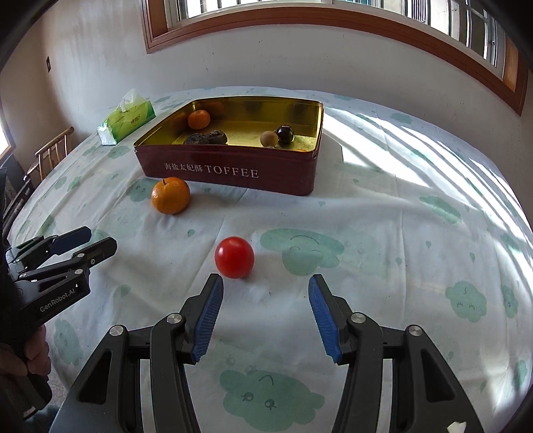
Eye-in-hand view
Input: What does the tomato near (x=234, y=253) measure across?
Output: Edge to edge, the tomato near (x=234, y=253) spans 1.1 inches.
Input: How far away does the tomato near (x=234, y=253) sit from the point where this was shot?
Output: From the lens, the tomato near (x=234, y=253) is about 5.5 inches away.
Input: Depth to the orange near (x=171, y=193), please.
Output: The orange near (x=171, y=193) appears at a camera distance of 7.2 inches.
